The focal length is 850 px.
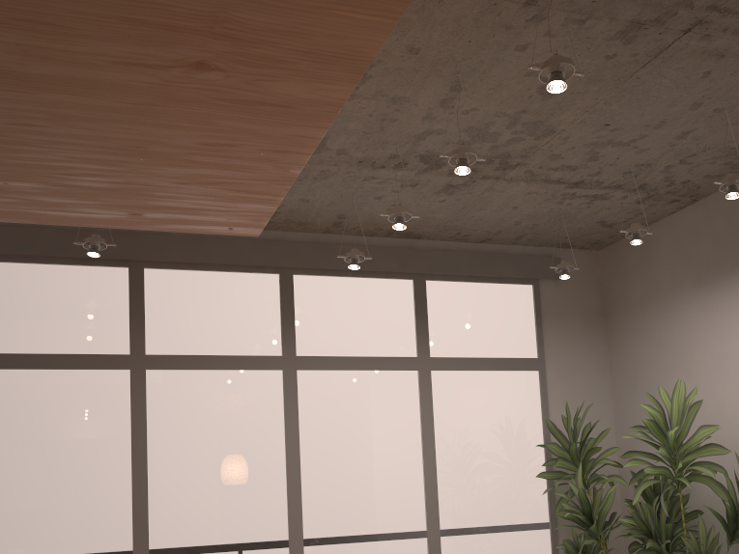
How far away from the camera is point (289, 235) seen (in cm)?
623

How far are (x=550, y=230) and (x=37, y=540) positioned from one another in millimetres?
4149

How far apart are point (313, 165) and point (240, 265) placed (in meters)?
1.26

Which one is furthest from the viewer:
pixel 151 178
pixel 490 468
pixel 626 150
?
pixel 490 468

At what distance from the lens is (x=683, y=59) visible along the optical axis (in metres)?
4.03

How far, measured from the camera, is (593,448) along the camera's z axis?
5773 mm

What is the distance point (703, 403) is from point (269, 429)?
300cm

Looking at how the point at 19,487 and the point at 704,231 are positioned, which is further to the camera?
the point at 704,231

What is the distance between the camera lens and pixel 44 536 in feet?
17.0

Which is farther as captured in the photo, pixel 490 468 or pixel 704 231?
pixel 490 468

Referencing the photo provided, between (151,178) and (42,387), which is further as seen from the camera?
(42,387)

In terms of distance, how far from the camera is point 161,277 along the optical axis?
585 cm

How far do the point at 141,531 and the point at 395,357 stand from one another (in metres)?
2.14

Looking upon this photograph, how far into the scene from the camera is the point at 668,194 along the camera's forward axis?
5.80 metres

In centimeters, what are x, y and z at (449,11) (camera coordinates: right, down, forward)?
(32, -105, 358)

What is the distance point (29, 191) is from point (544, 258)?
14.8 feet

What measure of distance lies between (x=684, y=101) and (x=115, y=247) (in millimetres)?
3600

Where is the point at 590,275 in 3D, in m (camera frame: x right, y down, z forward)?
(1.81, -0.01, 6.97)

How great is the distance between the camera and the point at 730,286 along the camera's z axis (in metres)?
5.59

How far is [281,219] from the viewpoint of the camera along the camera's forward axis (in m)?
5.97

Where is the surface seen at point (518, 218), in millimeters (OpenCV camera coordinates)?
(1063, -411, 6166)

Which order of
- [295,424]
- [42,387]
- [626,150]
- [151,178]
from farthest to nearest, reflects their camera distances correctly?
[295,424]
[42,387]
[626,150]
[151,178]

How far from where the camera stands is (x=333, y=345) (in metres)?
6.11
